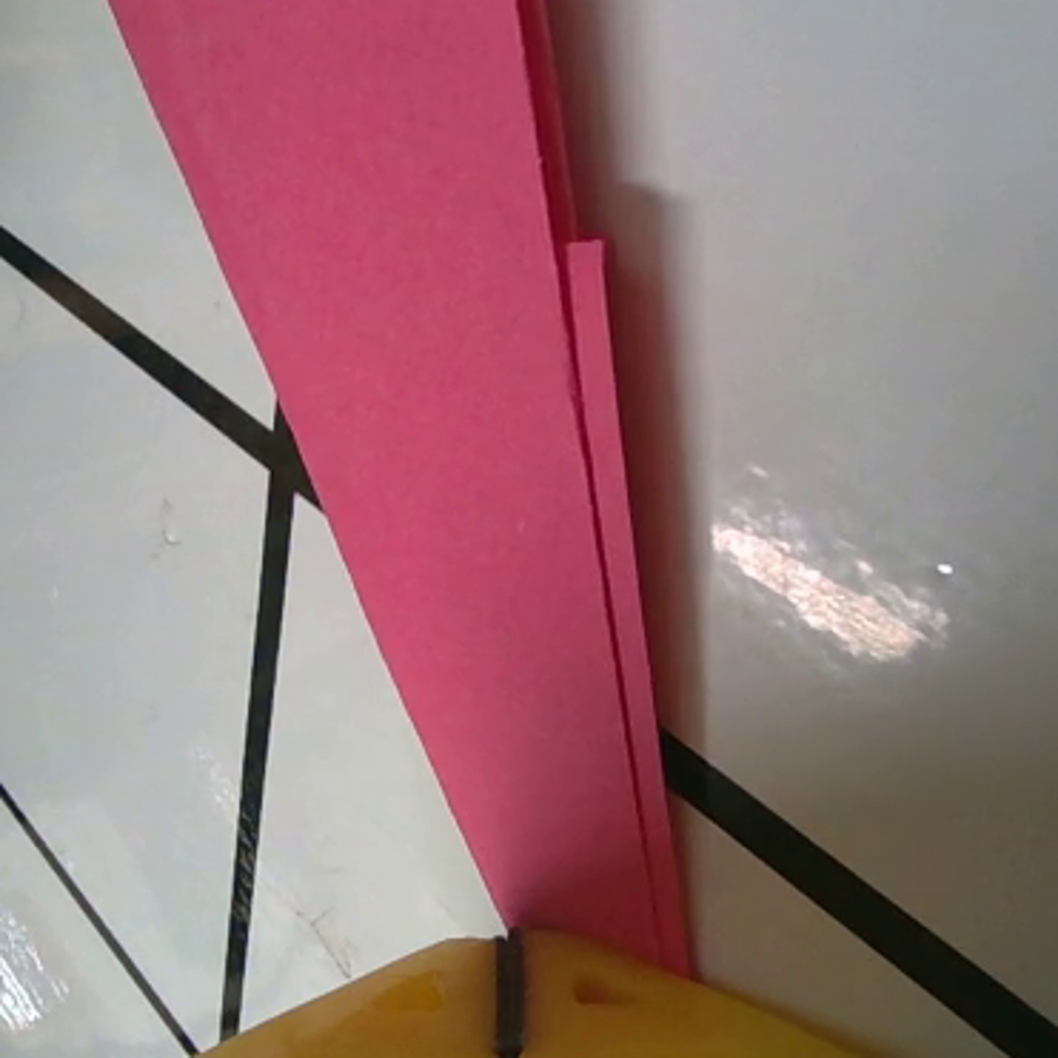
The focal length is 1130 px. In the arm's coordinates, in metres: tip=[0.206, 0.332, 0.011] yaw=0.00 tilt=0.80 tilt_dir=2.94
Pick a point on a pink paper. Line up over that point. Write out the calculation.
Pink paper: at (329, 44)
Where the gripper would land: (537, 985)
Gap right in the image ≈ -0.013 m
Gap up in the image ≈ 0.073 m
Image right, in the arm's axes = (cos(yaw), sin(yaw)) = (cos(0.00), sin(0.00)) = (1.000, 0.000)
Image up, in the arm's axes = (-sin(yaw), cos(yaw)) = (0.000, 1.000)
Move = gap right × image right + gap up × image up = -0.013 × (1.000, 0.000) + 0.073 × (0.000, 1.000) = (-0.013, 0.073) m
Goal = tip + move = (0.206, 0.332) + (-0.013, 0.073) = (0.193, 0.405) m
Length of the move = √((-0.013)² + 0.073²) = 0.074 m
Lined up already (within 0.02 m)? 0.074 ≥ 0.02, so no
